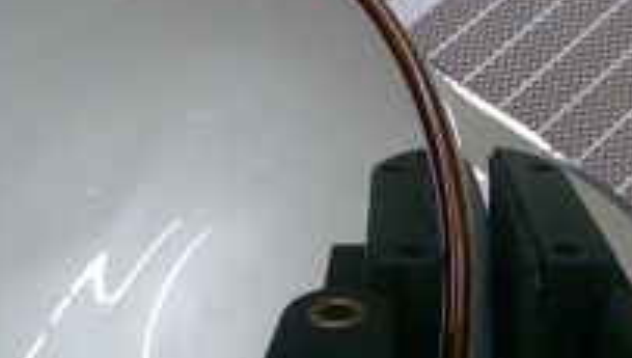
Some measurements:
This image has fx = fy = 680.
**Question:** Give me the range from the camera to the point at (571, 216). In centimetres, please. Just the number.
**Answer:** 9

**Question:** Which of the point at (421, 231) or the white bowl at pixel (79, 247) is the shorter distance from the camera?
**Answer:** point at (421, 231)

**Question:** How far apart are the point at (1, 163) and the white bowl at pixel (79, 247) in real space, point to point? In centimetres, please. Just the number.
**Answer:** 3

**Question:** Check: the point at (1, 163) nearer than 30 centimeters to camera? True or false?
**Answer:** true

**Question:** How do the point at (294, 235) and the point at (384, 210) compare, which is closer to the camera?
**Answer:** point at (384, 210)

